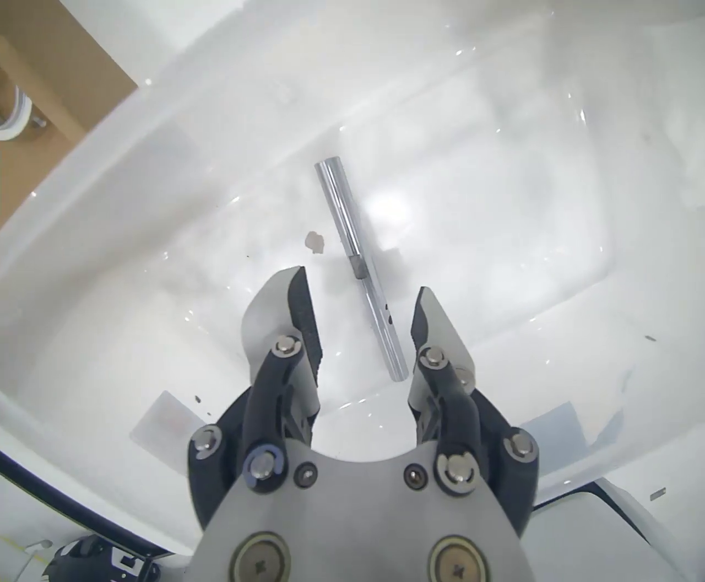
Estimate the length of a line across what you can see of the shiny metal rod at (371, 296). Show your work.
Physical size: about 15.7 cm
Opposite edges: (326, 159), (400, 380)
Size in pixels = sqrt((400 - 326)^2 + (380 - 159)^2) = 233 px
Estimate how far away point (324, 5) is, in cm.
11.7
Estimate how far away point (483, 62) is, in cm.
12.7
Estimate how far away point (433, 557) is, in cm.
4.7
